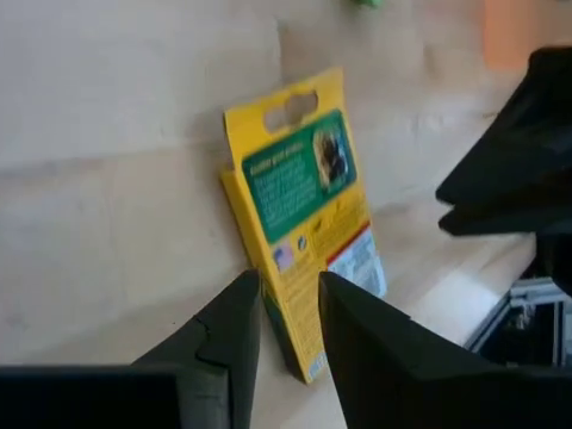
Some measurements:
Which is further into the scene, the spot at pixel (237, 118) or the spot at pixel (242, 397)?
spot at pixel (237, 118)
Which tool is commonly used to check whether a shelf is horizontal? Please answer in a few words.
A spirit level
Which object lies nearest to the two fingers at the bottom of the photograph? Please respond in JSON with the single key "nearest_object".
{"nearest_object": "yellow and green box"}
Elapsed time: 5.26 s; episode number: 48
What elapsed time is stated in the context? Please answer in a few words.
5.26 s
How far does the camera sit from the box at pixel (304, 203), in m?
0.152
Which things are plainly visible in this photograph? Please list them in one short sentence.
A yellow and green box, a pale wooden surface, and dark gripper fingers are visible.
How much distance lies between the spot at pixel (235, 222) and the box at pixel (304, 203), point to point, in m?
0.029
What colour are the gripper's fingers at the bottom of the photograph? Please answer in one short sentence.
The gripper's fingers are black.
